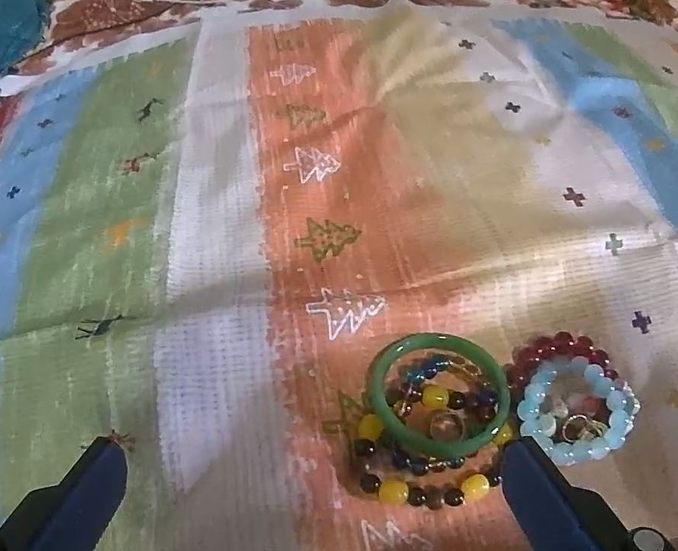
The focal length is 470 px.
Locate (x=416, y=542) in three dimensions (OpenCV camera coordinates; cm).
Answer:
(3.8, 12.5, 19.1)

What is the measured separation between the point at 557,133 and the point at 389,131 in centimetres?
15.1

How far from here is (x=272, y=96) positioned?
1.289ft

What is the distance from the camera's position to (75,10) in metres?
0.57

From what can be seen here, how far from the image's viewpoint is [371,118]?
0.38 metres

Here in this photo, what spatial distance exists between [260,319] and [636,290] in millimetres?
244

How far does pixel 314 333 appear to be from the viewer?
24.8 cm

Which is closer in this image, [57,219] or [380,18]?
[57,219]

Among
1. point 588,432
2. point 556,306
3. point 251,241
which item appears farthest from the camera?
point 251,241

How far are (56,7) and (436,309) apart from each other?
782mm

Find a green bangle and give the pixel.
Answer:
[439, 395]

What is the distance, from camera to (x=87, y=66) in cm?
47.9

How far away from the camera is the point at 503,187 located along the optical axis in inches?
12.70

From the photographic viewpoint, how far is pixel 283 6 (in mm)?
530

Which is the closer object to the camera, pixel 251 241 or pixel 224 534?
pixel 224 534

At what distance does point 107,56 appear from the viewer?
19.10 inches

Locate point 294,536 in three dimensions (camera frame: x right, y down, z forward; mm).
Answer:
(-19, 118, 187)

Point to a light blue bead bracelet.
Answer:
(580, 412)

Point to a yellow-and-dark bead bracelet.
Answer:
[425,484]

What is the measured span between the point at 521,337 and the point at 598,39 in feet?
1.66
